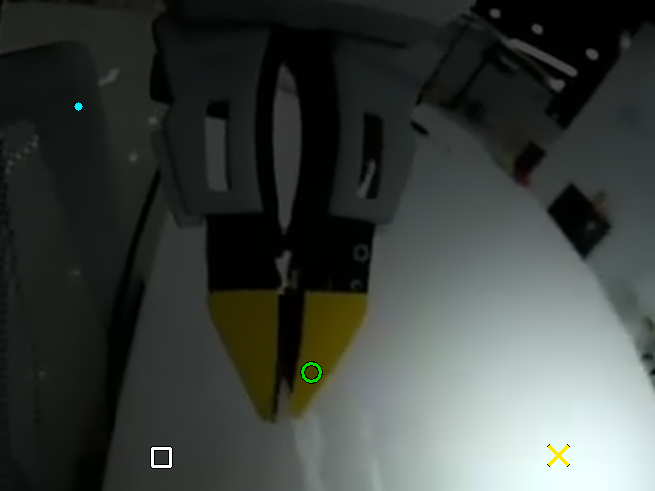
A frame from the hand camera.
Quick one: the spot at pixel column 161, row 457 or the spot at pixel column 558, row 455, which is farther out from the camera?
The spot at pixel column 558, row 455

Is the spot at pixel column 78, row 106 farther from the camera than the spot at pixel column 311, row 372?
Yep

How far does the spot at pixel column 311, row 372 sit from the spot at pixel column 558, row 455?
39.7 centimetres

